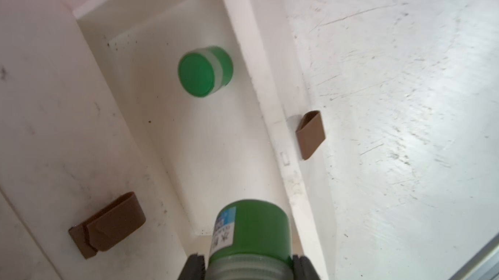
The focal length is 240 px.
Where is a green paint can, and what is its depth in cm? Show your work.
Pixel: (249, 279)
Edges: (208, 263), (292, 263)
Size in the image = 292 − 208 = 84 px
True size ≈ 2.8 cm
Depth = focal length × true size ÷ size in the image = 240 × 2.8 ÷ 84 = 8.0 cm
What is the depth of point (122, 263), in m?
0.154
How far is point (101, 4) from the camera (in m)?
0.153
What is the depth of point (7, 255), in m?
0.107
